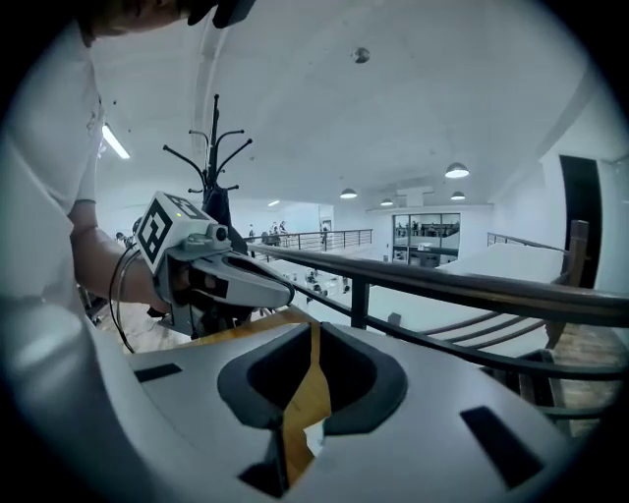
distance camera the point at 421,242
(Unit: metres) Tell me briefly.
6.21 m or so.
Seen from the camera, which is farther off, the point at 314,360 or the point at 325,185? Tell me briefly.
That would be the point at 325,185.
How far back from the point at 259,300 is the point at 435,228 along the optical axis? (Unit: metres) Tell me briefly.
It's 5.53 m deeper.
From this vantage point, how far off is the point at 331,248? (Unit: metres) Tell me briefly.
It's about 6.17 m away.
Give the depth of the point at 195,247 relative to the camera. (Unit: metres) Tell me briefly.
Roughly 0.13 m from the viewpoint.
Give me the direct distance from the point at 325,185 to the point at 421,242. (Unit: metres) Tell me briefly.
It's about 5.18 m.
